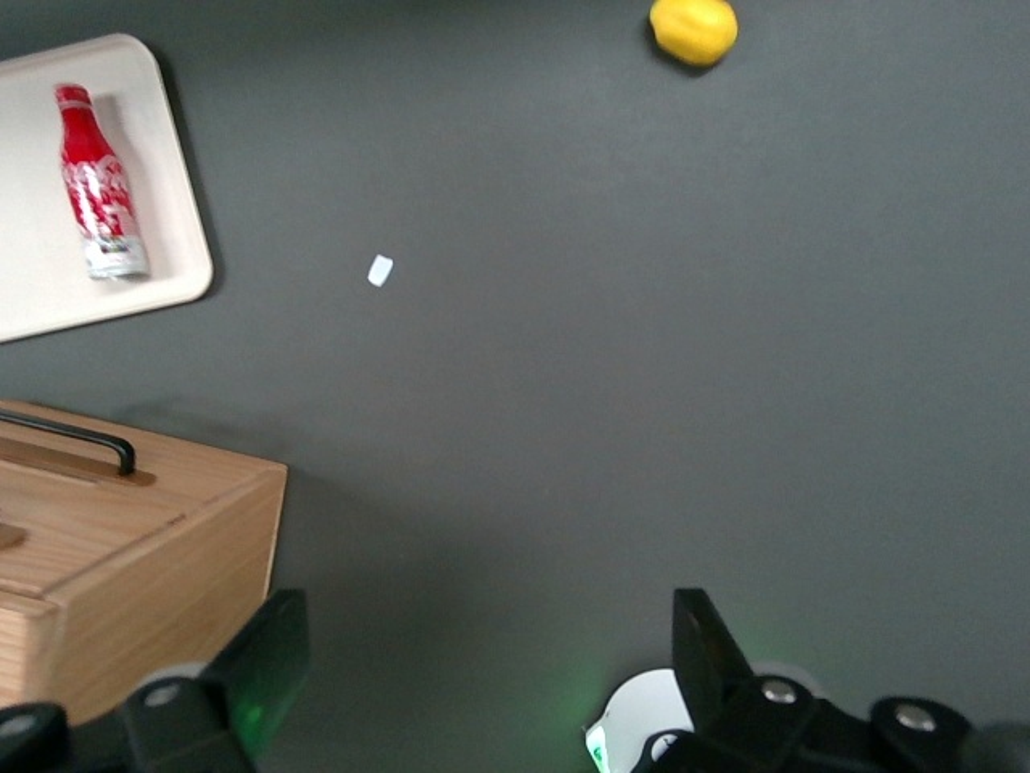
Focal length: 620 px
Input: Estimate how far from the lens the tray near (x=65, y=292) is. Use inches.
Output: around 26.2 in
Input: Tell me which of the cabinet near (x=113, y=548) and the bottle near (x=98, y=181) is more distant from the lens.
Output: the bottle
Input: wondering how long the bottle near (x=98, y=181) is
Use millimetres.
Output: around 190 mm
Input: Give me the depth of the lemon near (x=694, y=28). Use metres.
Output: around 0.553 m
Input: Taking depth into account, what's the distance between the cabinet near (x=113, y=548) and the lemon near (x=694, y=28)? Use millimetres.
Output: around 637 mm
